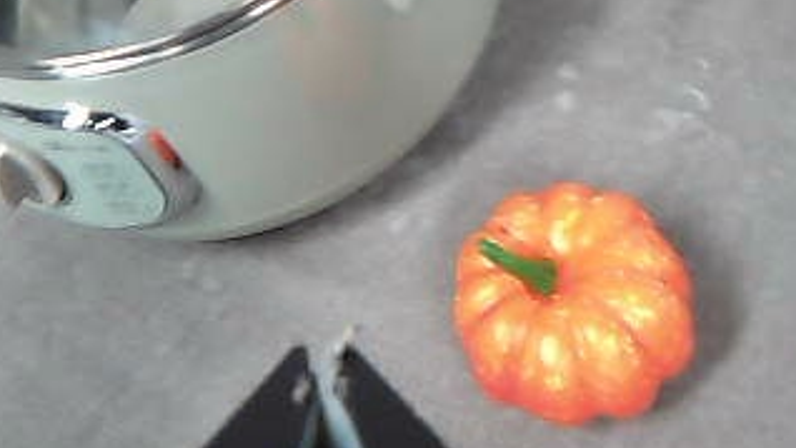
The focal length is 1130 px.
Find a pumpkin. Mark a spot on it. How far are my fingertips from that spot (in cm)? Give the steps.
Where the fingertips would meet: at (321, 374), depth: about 13.4 cm
Pumpkin: at (571, 304), depth: about 36.6 cm
Ahead = object depth - fingertip depth = 36.6 - 13.4 = 23.2 cm
Right of the fingertips: about 8.1 cm
Down from the fingertips: about 2.2 cm
Distance = sqrt(ahead^2 + right^2 + down^2) = sqrt(23.2^2 + 8.1^2 + 2.2^2) = 24.7 cm
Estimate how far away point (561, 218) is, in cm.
38.3
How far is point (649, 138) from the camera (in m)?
0.450
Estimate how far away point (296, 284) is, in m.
0.459
